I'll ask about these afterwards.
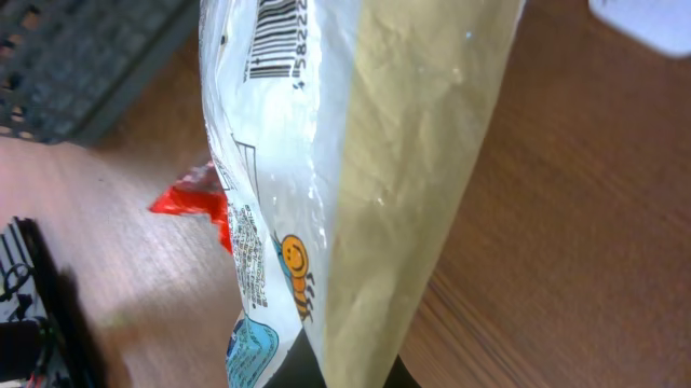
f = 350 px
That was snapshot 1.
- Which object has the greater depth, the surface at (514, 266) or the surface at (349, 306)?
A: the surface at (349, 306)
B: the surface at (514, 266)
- B
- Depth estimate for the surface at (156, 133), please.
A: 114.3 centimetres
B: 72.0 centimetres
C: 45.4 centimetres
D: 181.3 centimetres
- C
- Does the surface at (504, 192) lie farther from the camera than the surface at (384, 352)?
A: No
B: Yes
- B
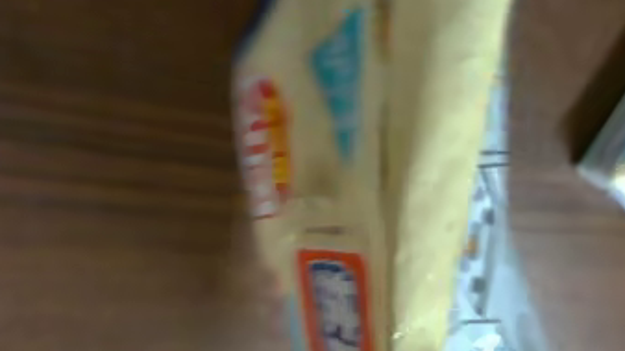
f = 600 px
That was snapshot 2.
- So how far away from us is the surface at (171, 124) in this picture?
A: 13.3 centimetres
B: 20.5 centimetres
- B
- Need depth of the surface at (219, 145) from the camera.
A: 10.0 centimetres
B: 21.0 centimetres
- B
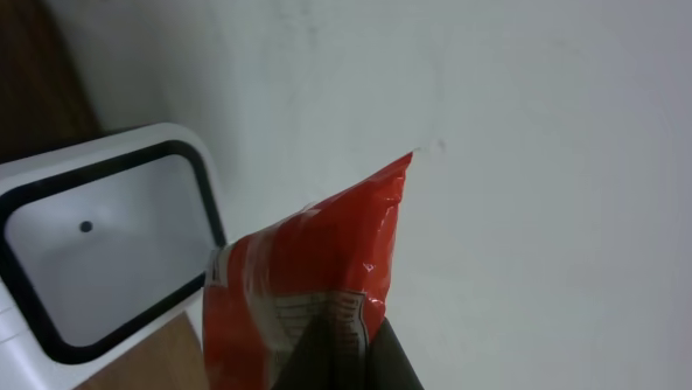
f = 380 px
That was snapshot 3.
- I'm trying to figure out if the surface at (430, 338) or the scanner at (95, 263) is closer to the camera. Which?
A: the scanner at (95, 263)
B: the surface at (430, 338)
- A
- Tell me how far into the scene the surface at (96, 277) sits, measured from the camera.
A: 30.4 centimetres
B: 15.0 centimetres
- B
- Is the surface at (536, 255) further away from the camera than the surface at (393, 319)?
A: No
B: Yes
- A
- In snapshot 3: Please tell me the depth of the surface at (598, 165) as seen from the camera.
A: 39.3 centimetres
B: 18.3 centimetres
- B
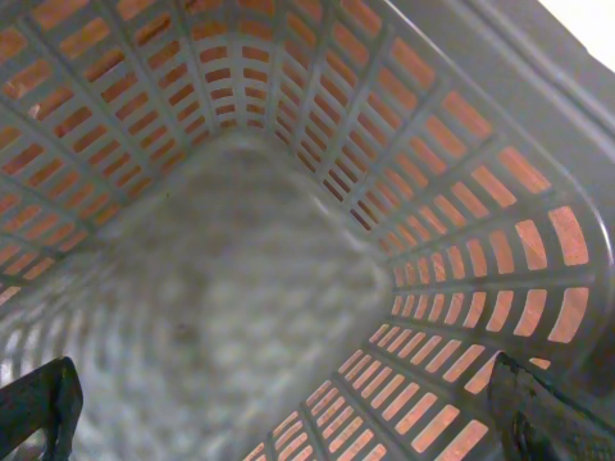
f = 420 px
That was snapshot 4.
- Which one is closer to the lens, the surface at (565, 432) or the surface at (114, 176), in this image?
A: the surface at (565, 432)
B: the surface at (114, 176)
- A
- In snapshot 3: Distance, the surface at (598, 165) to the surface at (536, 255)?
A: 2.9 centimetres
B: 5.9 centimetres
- B
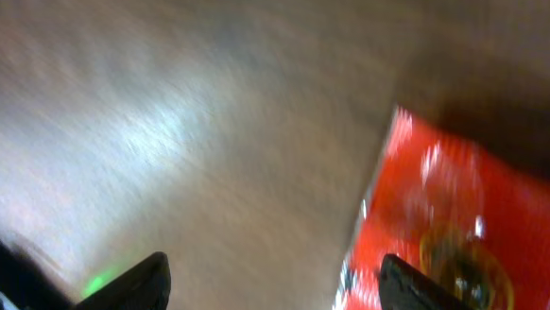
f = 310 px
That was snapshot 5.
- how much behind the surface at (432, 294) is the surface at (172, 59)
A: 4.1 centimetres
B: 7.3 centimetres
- B
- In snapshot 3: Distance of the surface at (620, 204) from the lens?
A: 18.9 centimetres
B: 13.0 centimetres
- A
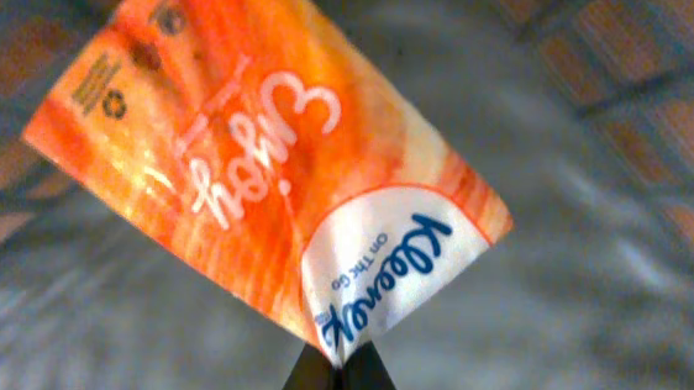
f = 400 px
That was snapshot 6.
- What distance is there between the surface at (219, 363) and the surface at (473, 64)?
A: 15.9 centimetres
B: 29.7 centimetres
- A
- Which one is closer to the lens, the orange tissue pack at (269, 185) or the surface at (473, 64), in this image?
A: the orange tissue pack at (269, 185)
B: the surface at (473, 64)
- A
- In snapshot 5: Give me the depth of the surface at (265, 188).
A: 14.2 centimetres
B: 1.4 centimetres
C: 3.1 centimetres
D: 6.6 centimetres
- A
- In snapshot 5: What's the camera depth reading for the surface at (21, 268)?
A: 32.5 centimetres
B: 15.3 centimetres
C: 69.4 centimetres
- A
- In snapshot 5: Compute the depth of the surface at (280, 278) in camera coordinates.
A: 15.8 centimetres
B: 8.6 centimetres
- A
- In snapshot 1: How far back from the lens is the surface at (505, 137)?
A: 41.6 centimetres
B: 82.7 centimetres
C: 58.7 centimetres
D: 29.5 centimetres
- D
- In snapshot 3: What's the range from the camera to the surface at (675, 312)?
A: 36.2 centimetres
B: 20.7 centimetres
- B
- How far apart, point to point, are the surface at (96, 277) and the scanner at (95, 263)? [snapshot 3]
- 0.6 centimetres
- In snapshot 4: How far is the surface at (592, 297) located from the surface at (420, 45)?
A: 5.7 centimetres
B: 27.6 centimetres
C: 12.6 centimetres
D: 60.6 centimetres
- C
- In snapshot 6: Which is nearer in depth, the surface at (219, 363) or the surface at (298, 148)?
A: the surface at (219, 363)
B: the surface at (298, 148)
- B
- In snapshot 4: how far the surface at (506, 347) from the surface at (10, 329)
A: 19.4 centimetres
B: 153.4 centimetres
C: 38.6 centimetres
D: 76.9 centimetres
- C
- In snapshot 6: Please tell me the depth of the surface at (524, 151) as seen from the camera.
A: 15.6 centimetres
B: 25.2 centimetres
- A
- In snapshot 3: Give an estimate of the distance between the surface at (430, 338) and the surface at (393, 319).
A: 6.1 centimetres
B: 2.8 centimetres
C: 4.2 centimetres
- B
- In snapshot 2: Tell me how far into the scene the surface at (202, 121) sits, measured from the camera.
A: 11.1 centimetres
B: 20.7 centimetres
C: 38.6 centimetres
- B
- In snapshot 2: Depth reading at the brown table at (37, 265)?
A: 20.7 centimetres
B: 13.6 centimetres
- A
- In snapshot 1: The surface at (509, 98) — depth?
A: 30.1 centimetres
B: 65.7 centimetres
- A
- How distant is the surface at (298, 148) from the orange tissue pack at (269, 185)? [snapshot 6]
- 1.0 centimetres
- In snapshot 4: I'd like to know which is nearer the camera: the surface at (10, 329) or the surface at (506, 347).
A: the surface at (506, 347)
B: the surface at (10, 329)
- A
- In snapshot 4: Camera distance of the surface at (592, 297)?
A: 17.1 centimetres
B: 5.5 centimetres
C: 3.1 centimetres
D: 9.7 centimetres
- A
